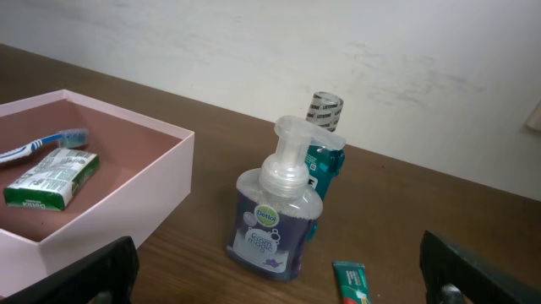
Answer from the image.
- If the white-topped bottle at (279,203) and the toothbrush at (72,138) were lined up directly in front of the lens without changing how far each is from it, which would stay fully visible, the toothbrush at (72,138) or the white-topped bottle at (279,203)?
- the white-topped bottle
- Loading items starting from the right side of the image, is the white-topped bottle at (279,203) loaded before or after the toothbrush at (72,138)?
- before
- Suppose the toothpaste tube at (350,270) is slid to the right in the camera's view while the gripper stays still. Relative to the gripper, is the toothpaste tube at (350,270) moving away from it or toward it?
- away from it
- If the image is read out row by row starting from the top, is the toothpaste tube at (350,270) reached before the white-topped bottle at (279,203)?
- no
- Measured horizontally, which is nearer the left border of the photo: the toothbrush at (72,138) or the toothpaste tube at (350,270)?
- the toothbrush
